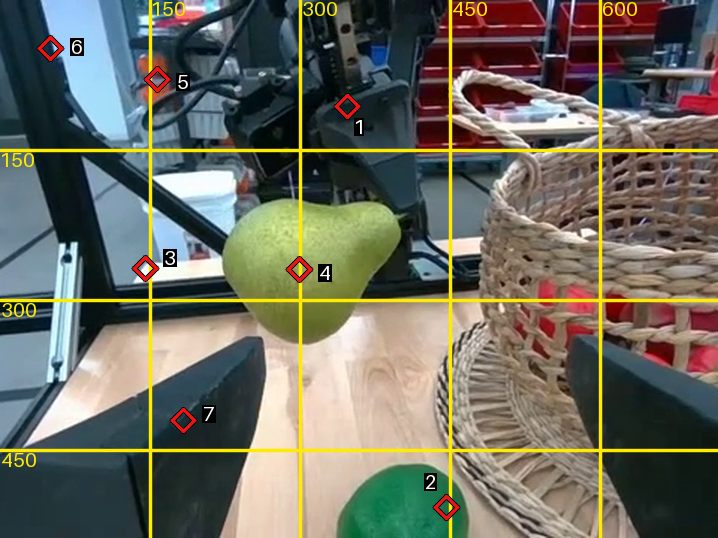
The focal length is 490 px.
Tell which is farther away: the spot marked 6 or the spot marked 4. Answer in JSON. {"value": "spot marked 6"}
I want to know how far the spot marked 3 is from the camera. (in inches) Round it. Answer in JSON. {"value_in": 28}
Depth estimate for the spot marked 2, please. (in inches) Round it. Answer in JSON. {"value_in": 11}
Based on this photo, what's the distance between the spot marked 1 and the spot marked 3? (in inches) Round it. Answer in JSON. {"value_in": 21}
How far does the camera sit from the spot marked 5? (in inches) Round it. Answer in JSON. {"value_in": 88}
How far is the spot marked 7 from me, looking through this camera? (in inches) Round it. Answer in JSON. {"value_in": 3}
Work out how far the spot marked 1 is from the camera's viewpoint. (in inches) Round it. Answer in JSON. {"value_in": 11}
